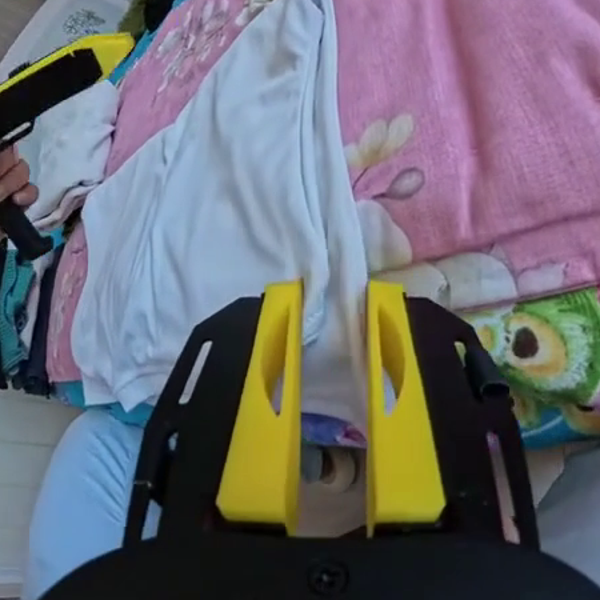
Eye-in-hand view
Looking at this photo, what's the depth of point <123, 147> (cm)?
63.0 centimeters.

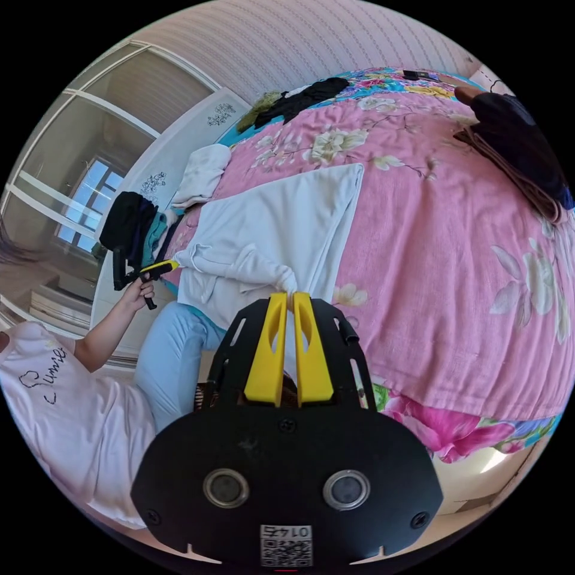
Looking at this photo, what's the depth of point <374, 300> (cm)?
17.8 centimeters.

